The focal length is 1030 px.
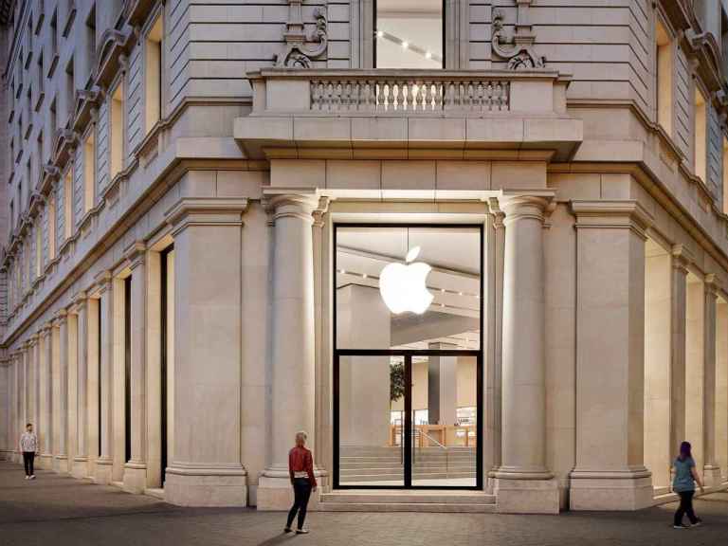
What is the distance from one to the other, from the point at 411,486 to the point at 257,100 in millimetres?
7918

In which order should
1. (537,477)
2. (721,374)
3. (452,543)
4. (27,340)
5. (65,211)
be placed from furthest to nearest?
(27,340) → (65,211) → (721,374) → (537,477) → (452,543)

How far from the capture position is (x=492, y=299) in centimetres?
1993

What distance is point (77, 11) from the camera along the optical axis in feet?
109

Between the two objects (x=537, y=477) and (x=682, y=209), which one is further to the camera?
(x=682, y=209)

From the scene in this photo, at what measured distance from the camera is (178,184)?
20945 millimetres

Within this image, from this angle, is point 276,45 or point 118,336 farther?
point 118,336

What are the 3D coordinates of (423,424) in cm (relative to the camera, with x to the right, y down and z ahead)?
(116, 296, 2020)

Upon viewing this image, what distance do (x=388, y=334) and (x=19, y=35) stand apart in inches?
1555

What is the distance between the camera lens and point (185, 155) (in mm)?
19789

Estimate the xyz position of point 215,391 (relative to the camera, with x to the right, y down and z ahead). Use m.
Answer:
(-2.79, 2.23, 19.65)

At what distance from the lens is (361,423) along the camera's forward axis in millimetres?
20161

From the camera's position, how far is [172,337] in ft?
77.2

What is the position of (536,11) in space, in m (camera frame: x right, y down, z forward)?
(3.35, -5.08, 20.00)

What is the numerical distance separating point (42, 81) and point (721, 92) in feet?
91.0

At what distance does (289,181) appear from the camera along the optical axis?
19.4 metres

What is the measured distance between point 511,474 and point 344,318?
444 centimetres

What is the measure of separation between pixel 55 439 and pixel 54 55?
14.2 meters

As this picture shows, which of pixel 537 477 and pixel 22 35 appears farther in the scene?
pixel 22 35

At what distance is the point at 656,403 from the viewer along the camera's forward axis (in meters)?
23.2

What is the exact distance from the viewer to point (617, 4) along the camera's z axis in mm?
20039

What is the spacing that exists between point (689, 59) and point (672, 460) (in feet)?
32.9

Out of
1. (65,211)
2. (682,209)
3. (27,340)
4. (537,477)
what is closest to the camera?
(537,477)
